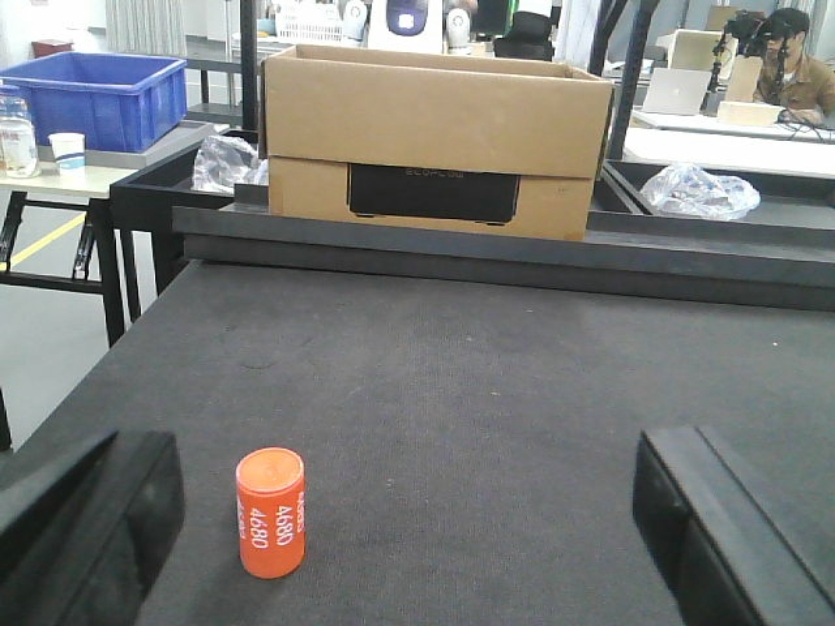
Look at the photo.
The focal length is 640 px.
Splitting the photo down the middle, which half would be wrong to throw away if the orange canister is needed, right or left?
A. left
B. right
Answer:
A.
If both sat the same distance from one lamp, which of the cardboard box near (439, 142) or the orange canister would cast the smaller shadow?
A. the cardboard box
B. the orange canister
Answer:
B.
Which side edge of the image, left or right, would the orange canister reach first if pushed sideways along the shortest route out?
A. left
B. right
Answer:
A.
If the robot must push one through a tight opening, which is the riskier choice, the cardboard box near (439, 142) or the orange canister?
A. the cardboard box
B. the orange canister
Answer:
A.
